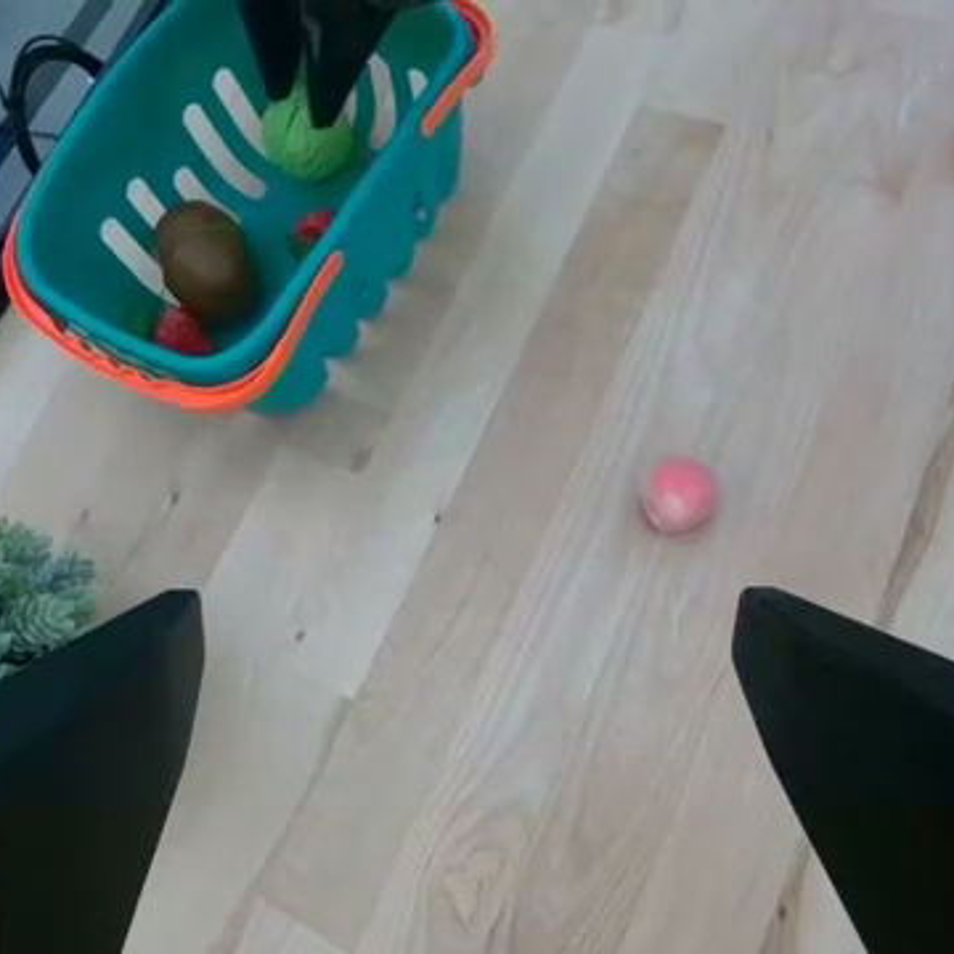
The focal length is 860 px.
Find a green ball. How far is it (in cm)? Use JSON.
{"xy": [306, 149], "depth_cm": 45.9}
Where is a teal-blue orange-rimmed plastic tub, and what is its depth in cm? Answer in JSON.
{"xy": [160, 147], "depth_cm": 44.7}
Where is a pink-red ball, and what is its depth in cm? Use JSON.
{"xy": [677, 494], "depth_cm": 36.4}
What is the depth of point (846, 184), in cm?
42.1
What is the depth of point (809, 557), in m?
0.367
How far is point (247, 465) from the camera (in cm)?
43.9
